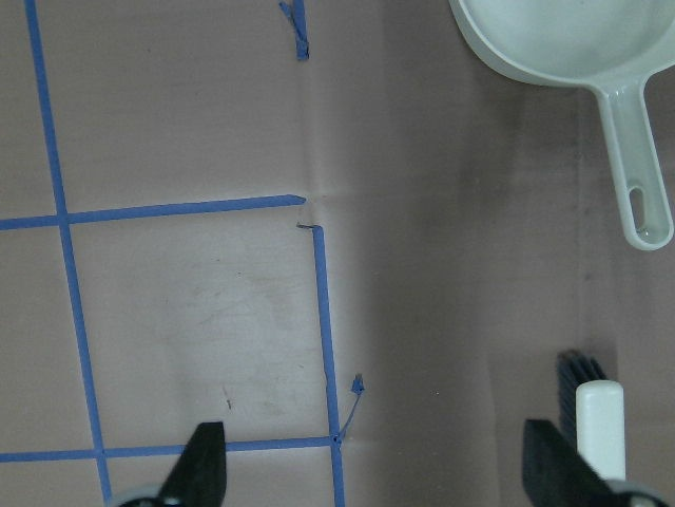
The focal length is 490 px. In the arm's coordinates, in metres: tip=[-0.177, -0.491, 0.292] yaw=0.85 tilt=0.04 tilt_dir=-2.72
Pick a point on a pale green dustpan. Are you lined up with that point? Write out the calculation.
Pale green dustpan: pixel (603, 47)
Spot straight below the gripper: (367, 285)
Offset right in the picture: about 0.208 m
Offset up in the picture: about 0.207 m
Picture right, in the arm's axes = (cos(yaw), sin(yaw)) = (cos(0.85), sin(0.85)) = (0.660, 0.751)
Picture up, in the arm's axes = (-sin(yaw), cos(yaw)) = (-0.751, 0.660)
Move = offset right * picture right + offset up * picture up = 0.208 * (0.660, 0.751) + 0.207 * (-0.751, 0.660) = (-0.018, 0.293) m
New position = tip + move = (-0.177, -0.491) + (-0.018, 0.293) = (-0.195, -0.198) m
Length of the move = sqrt((-0.018)^2 + 0.293^2) = 0.294 m
Lined up (within 0.02 m)? 0.294 >= 0.02, so no
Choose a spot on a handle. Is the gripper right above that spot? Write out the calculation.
Handle: pixel (636, 171)
Spot straight below the gripper: (367, 285)
Offset right in the picture: about 0.201 m
Offset up in the picture: about 0.095 m
Picture right, in the arm's axes = (cos(yaw), sin(yaw)) = (cos(0.85), sin(0.85)) = (0.660, 0.751)
Picture up, in the arm's axes = (-sin(yaw), cos(yaw)) = (-0.751, 0.660)
Move = offset right * picture right + offset up * picture up = 0.201 * (0.660, 0.751) + 0.095 * (-0.751, 0.660) = (0.061, 0.214) m
New position = tip + move = (-0.177, -0.491) + (0.061, 0.214) = (-0.116, -0.277) m
Length of the move = sqrt(0.061^2 + 0.214^2) = 0.223 m
Lined up (within 0.02 m)? 0.223 >= 0.02, so no
